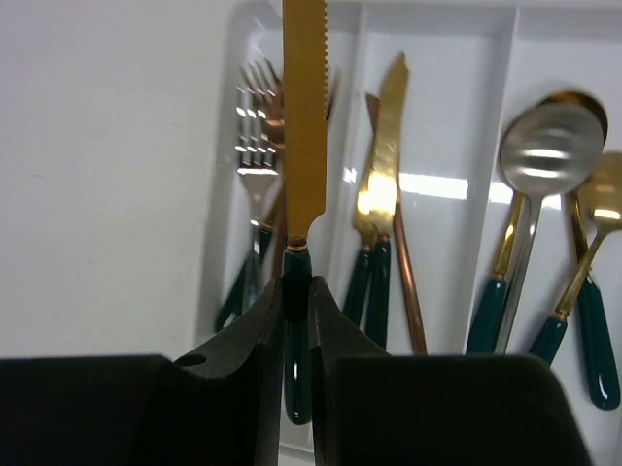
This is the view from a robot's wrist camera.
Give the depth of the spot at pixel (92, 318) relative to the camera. 11.8 inches.
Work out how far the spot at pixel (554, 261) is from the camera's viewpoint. 8.8 inches.
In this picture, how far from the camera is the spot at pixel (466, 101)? 9.1 inches.
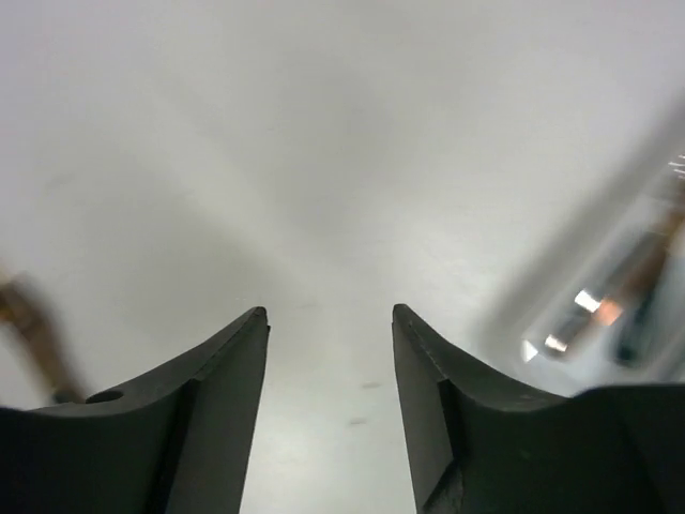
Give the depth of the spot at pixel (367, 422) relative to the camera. 11.4 inches.
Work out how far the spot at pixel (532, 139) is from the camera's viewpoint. 11.4 inches.
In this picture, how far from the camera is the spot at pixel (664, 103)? 11.6 inches.
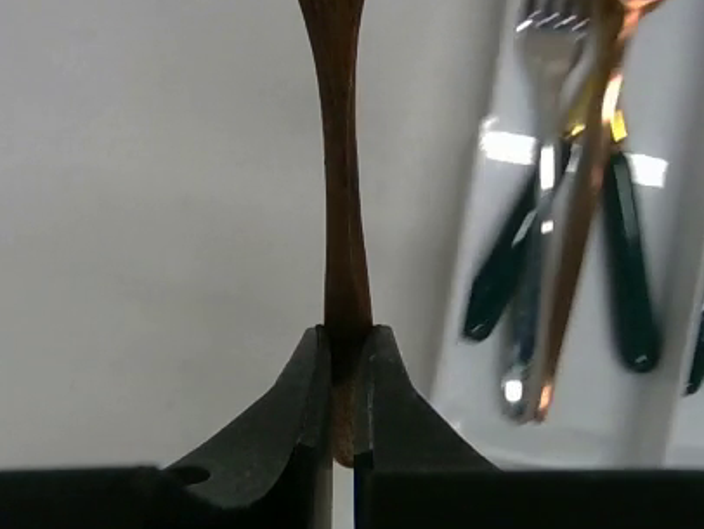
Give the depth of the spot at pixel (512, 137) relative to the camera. 10.1 inches.
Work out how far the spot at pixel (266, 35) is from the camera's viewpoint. 10.7 inches.
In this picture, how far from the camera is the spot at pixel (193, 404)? 11.4 inches.
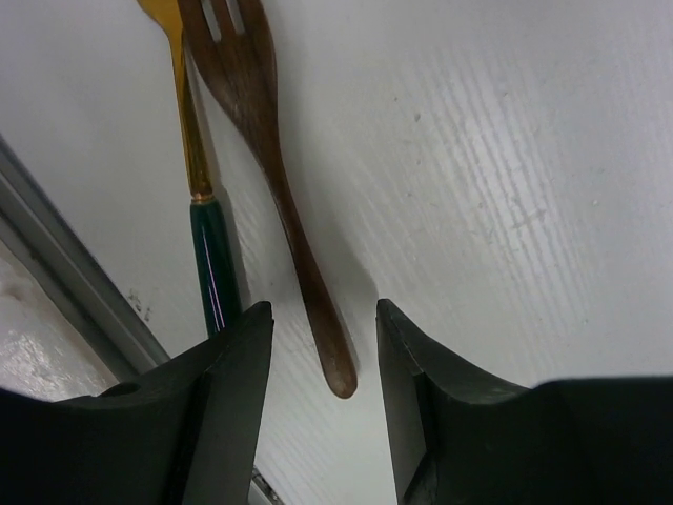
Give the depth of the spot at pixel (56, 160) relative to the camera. 5.5 inches.
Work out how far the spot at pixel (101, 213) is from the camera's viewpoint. 5.7 inches.
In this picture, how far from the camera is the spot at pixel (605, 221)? 5.7 inches.
